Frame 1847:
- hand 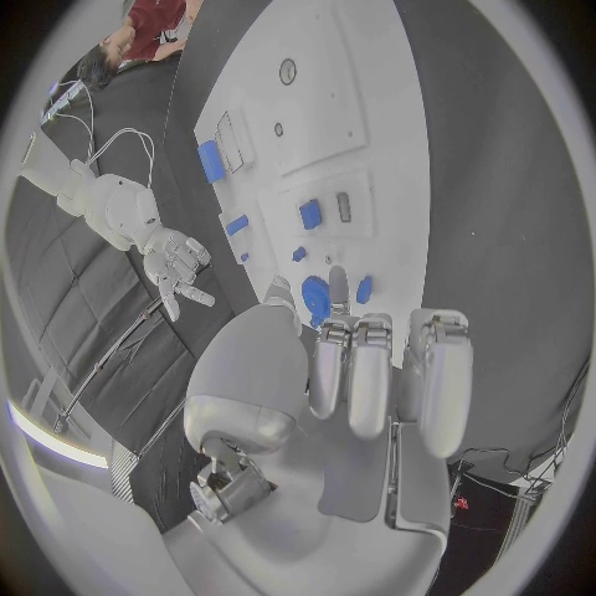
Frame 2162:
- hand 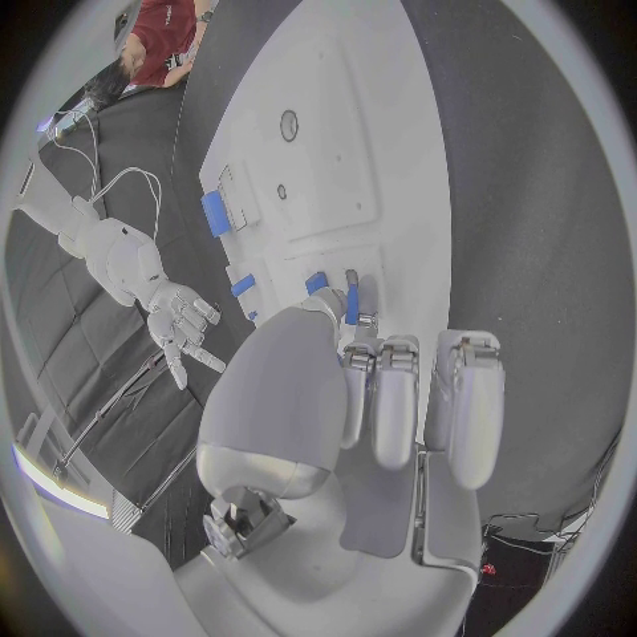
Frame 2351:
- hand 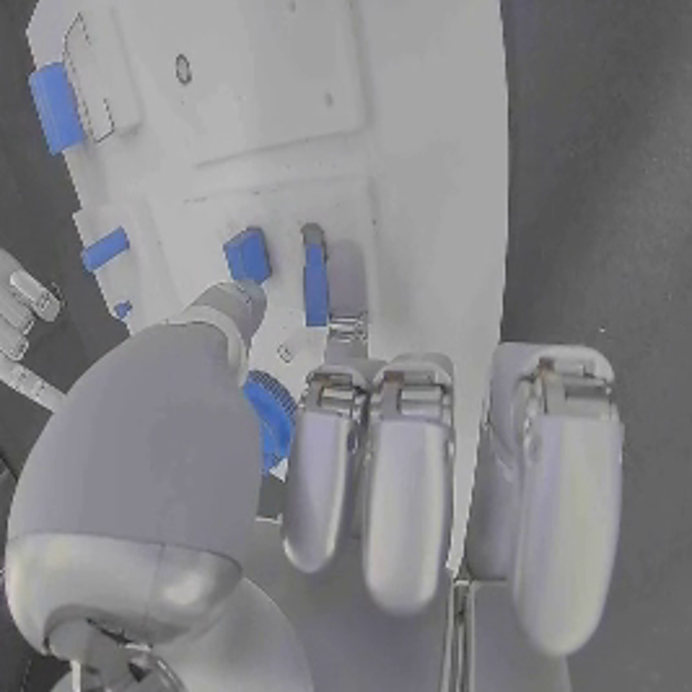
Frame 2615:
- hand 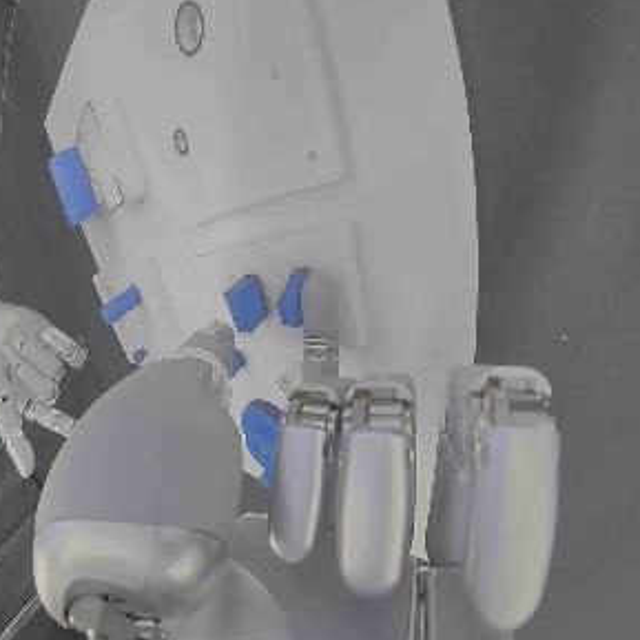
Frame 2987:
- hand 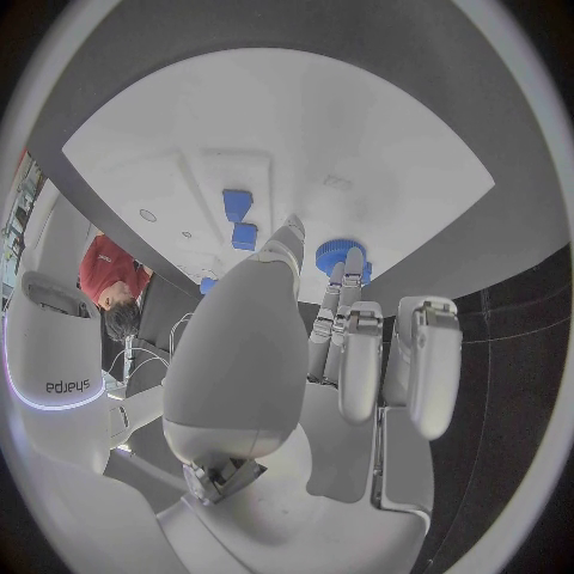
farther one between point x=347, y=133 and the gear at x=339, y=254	the gear at x=339, y=254
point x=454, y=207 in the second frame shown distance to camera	8.8 centimeters
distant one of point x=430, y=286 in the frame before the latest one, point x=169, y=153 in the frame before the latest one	point x=169, y=153 in the frame before the latest one
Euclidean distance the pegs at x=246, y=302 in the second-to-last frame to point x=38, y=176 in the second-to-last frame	47.6 centimeters
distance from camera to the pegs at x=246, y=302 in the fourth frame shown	15.7 centimeters
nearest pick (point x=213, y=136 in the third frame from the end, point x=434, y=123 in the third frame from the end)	point x=434, y=123 in the third frame from the end
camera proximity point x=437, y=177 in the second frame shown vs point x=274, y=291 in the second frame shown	point x=437, y=177 in the second frame shown
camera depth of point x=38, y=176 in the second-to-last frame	32.4 centimeters
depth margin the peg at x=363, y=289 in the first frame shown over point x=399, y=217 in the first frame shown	4.7 centimeters
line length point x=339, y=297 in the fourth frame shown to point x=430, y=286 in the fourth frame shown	4.2 centimeters
